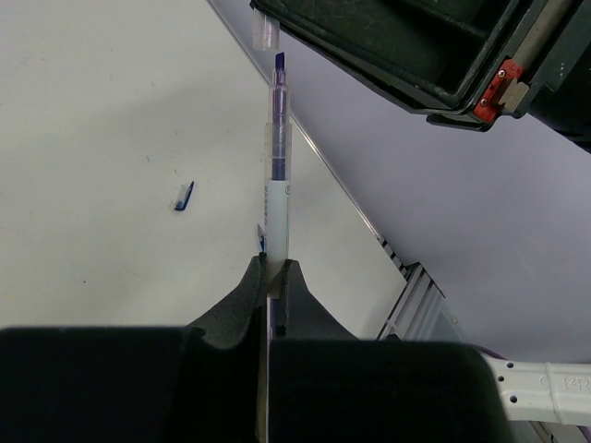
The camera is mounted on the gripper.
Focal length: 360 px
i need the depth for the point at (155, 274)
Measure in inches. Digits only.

15.5

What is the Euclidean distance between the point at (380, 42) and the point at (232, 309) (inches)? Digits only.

4.2

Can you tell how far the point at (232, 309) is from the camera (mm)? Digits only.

92

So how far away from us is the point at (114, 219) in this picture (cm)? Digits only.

38.8

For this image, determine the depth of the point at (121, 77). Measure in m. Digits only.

0.461

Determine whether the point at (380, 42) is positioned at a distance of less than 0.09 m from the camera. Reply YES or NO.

NO.

